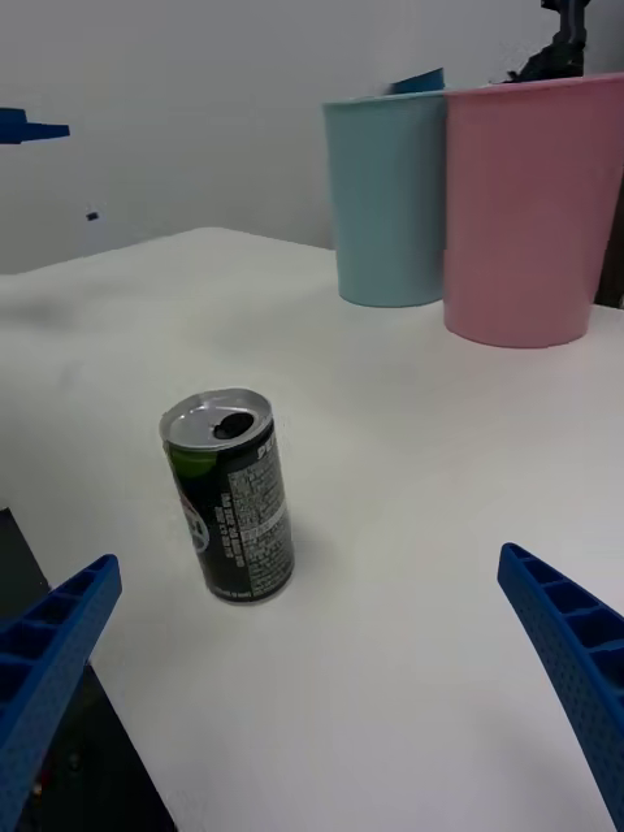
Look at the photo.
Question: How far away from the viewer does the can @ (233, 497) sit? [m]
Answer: 0.232 metres

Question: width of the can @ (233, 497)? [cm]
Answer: 5.0 centimetres

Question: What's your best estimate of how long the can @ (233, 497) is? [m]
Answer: 0.113 metres

